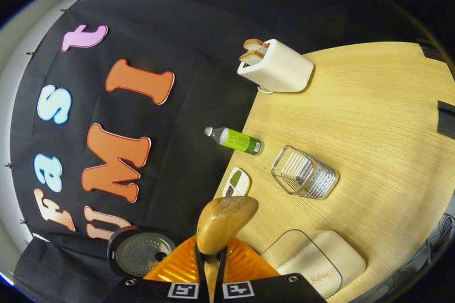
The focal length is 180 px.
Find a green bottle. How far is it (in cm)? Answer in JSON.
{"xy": [234, 139], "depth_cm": 52.5}
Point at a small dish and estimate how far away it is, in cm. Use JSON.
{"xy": [234, 182], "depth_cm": 66.7}
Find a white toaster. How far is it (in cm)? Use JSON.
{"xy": [278, 67], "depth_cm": 35.9}
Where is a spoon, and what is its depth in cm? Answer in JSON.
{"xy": [222, 223], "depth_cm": 9.8}
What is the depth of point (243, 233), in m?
0.533
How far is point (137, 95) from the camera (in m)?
0.651
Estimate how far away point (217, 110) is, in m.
0.736
